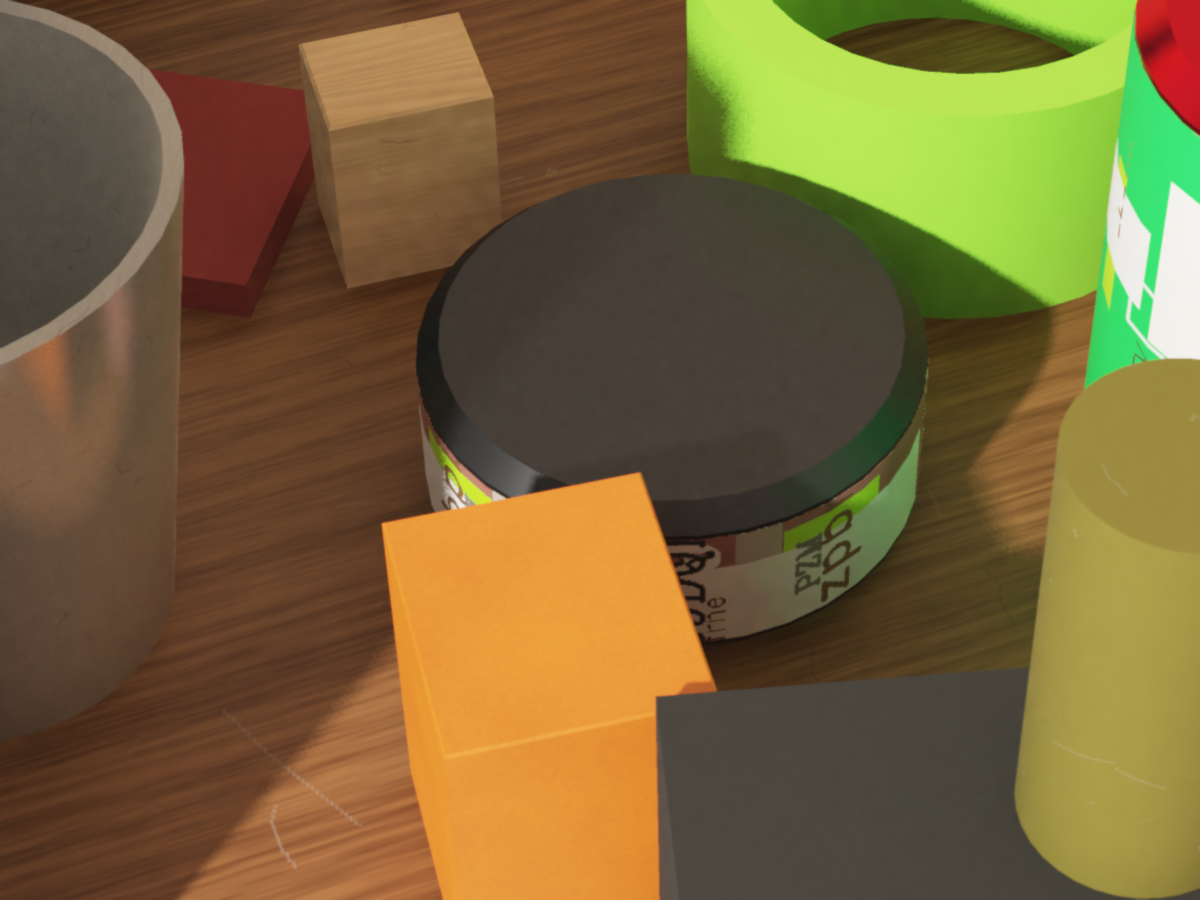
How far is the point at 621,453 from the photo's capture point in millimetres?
474

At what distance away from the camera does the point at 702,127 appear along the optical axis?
0.554 meters

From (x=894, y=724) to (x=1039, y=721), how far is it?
1.30 inches

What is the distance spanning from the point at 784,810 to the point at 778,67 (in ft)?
0.566

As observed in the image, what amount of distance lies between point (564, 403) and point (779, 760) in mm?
105

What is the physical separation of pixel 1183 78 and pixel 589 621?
11.3 centimetres

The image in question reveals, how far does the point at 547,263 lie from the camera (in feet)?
1.657

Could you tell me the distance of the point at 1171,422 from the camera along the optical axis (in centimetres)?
34.4

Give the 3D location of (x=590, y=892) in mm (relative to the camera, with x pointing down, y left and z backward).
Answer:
(64, 1, -433)

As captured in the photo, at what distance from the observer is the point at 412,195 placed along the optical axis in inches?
21.28

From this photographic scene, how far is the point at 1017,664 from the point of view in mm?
488

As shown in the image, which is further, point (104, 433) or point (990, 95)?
point (990, 95)

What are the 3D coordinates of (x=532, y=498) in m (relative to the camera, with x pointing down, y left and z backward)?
(0.007, 0.010, -0.434)

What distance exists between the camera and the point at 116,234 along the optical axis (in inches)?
18.73

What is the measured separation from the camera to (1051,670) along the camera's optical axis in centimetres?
36.0

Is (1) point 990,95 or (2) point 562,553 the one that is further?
(1) point 990,95

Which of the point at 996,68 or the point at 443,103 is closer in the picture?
the point at 443,103
